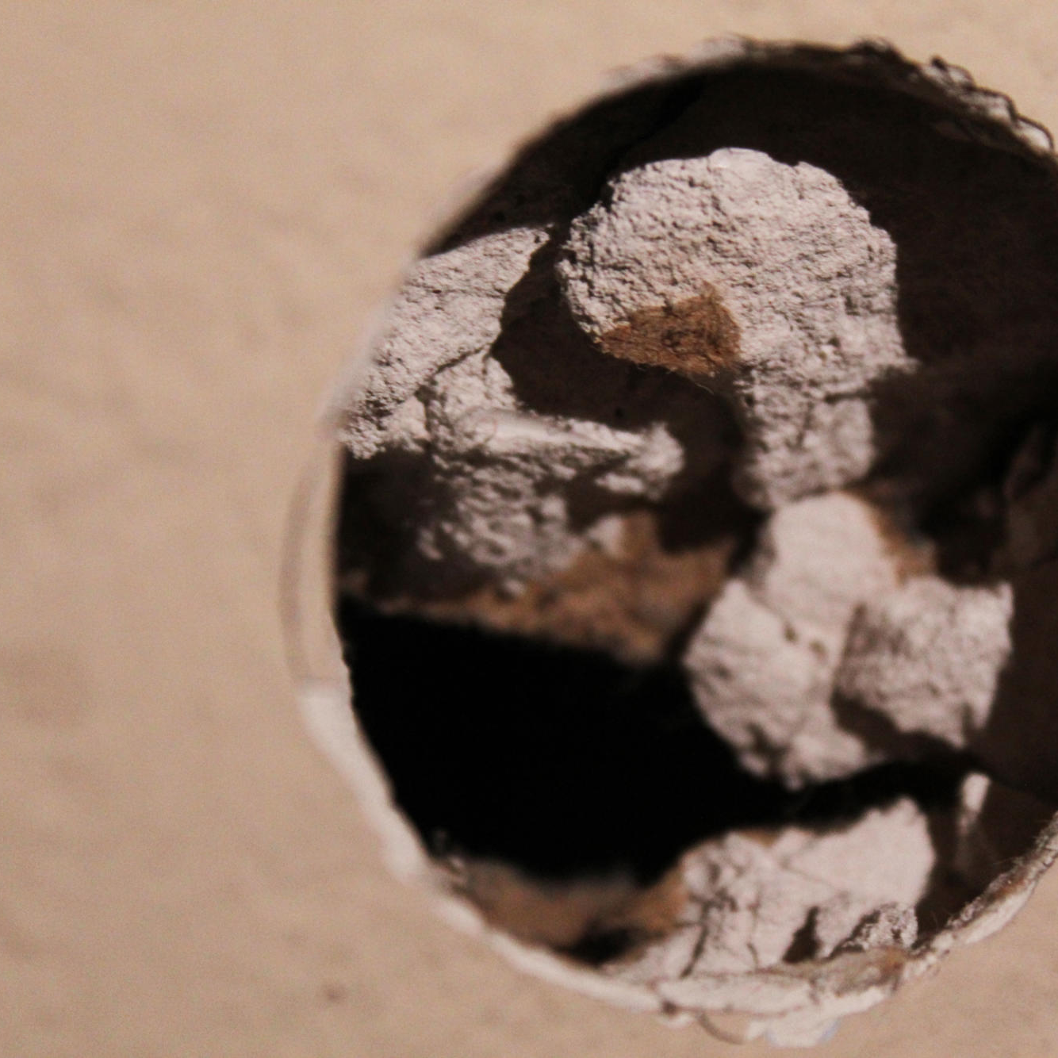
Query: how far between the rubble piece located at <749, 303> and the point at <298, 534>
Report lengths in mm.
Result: 42mm
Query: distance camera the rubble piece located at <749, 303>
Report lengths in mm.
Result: 105mm
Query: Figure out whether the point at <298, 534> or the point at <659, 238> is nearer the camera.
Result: The point at <298, 534>
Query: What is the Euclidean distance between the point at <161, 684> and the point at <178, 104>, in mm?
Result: 29mm
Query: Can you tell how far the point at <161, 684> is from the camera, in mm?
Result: 73mm
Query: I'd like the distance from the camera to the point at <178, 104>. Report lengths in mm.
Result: 72mm
